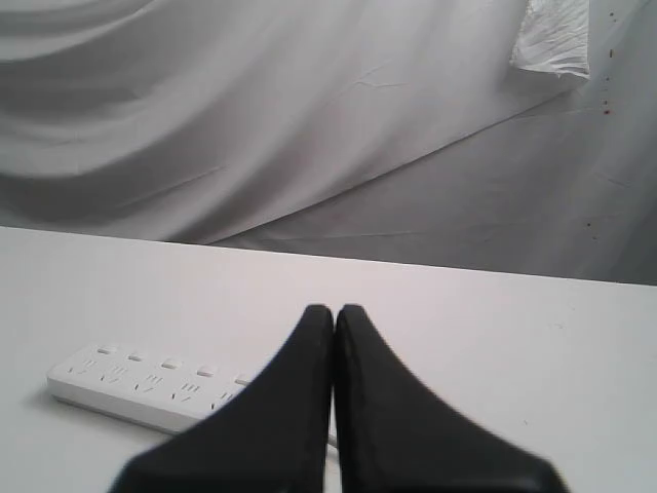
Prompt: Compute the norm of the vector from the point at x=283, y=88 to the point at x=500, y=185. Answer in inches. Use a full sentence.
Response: The Euclidean distance from the point at x=283, y=88 to the point at x=500, y=185 measures 23.2 inches.

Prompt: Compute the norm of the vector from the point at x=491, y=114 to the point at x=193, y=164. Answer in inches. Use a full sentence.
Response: The Euclidean distance from the point at x=491, y=114 to the point at x=193, y=164 measures 32.7 inches.

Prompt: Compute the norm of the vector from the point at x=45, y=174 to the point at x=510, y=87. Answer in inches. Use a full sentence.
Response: The Euclidean distance from the point at x=45, y=174 to the point at x=510, y=87 measures 56.9 inches.

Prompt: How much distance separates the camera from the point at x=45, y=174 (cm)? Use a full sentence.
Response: Looking through the camera, the point at x=45, y=174 is about 167.4 centimetres away.

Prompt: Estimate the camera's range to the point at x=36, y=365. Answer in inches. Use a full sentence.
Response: The camera is separated from the point at x=36, y=365 by 22.1 inches.

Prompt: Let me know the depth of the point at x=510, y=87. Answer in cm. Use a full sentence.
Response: Seen from the camera, the point at x=510, y=87 lies at a depth of 110.3 centimetres.

